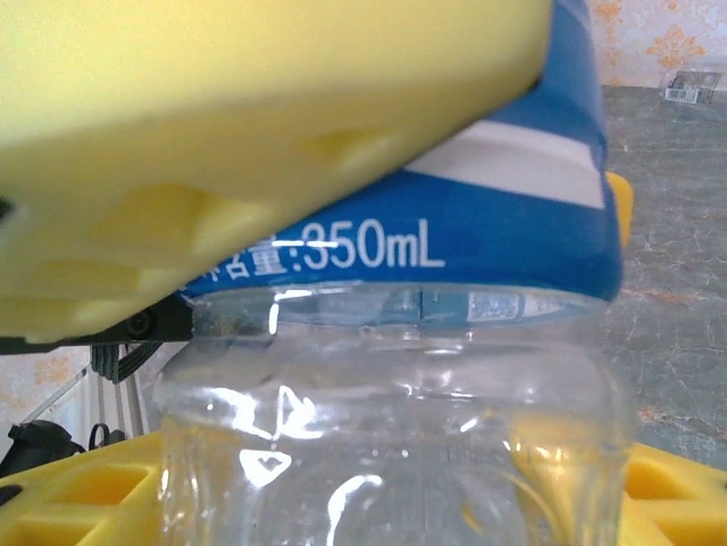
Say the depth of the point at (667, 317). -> 33.2 cm
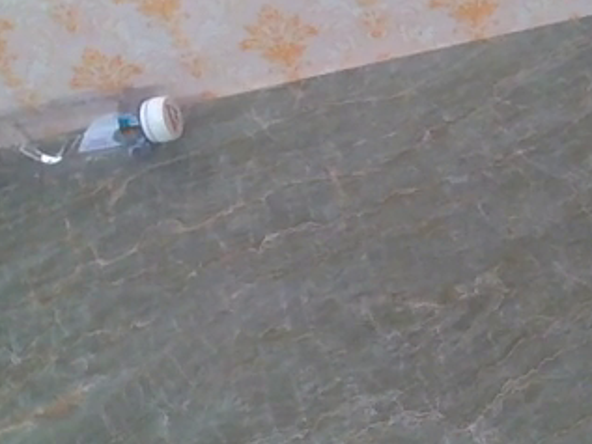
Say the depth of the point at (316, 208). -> 47.4 cm
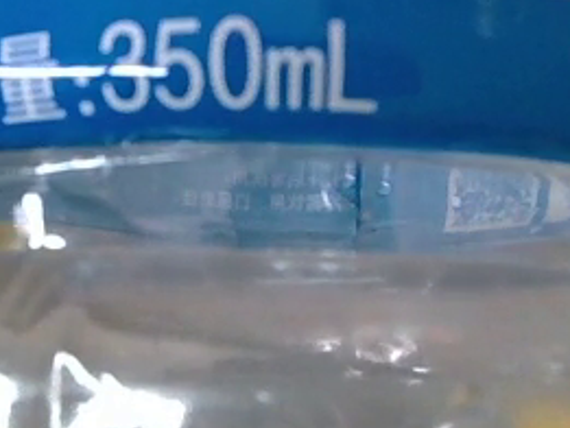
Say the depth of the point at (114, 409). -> 6.8 cm
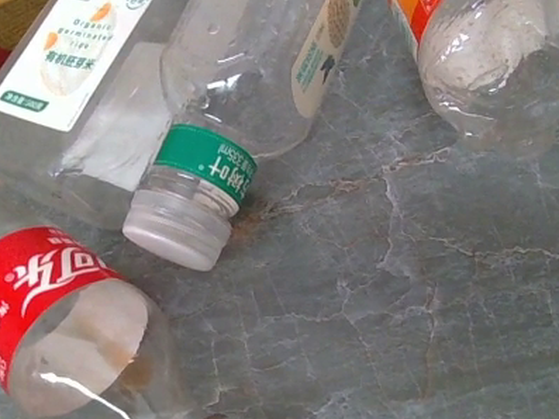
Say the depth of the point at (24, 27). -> 31.7 cm
